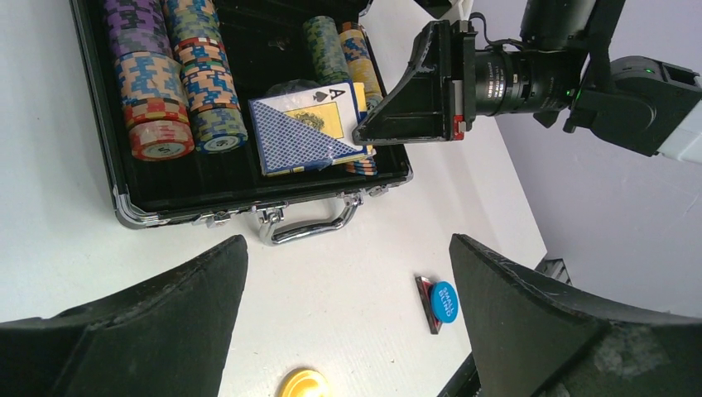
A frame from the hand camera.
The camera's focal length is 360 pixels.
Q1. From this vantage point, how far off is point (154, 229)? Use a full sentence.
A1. The camera is separated from point (154, 229) by 25.3 centimeters.

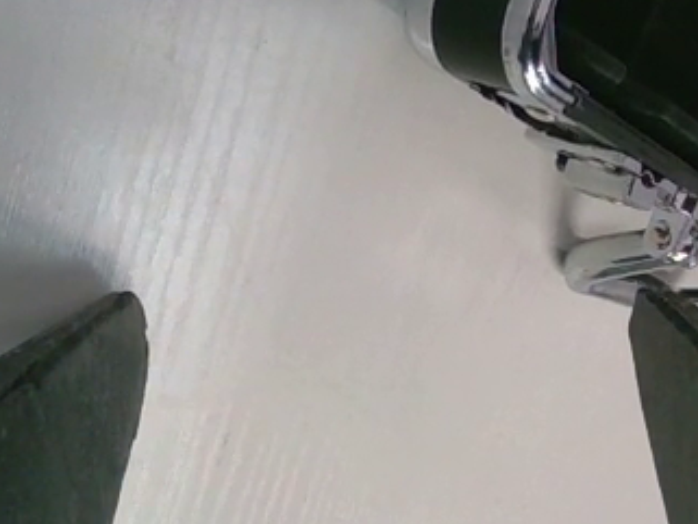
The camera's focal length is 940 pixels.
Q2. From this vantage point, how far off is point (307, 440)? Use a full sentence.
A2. The camera is separated from point (307, 440) by 20.3 centimeters.

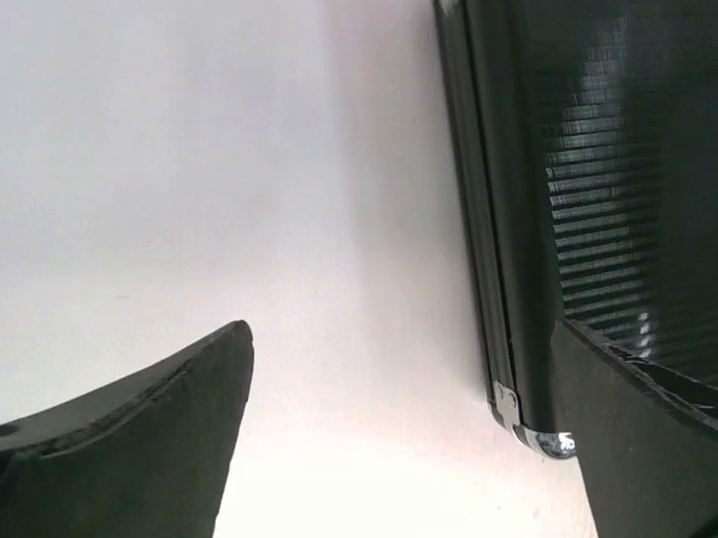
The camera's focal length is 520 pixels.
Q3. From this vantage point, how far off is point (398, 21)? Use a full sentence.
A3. The camera is separated from point (398, 21) by 23.5 centimeters.

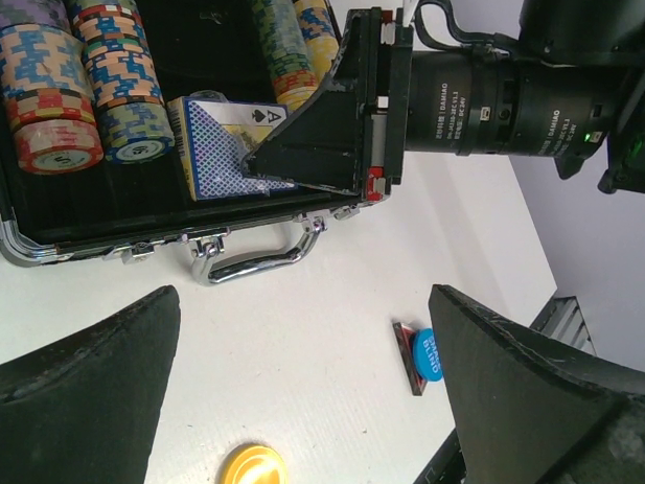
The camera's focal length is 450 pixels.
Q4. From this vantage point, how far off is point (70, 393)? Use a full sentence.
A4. The camera is separated from point (70, 393) by 7.9 centimeters.

